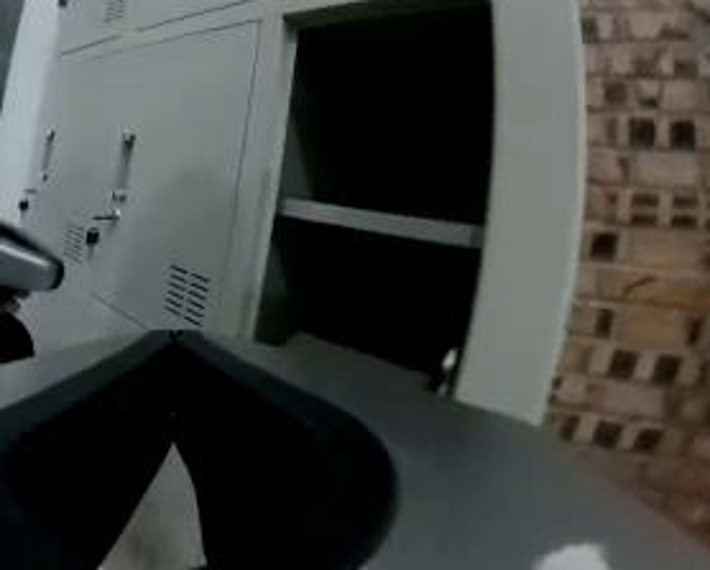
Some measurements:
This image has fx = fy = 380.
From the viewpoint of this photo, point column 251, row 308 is 43.8 cm away.
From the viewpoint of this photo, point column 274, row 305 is 48.0 cm away.
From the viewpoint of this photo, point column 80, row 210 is 54.2 cm away.
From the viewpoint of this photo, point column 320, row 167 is 48.5 cm away.
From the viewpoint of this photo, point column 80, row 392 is 6.5 cm away.
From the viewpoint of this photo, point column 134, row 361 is 8.6 cm away.
